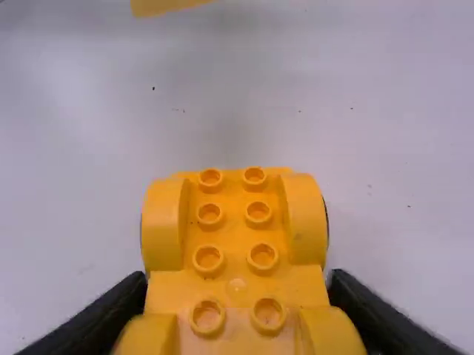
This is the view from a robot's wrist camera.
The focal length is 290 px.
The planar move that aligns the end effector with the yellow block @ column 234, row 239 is 0 cm to the left and 2 cm up.
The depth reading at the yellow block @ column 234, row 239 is 9 cm.
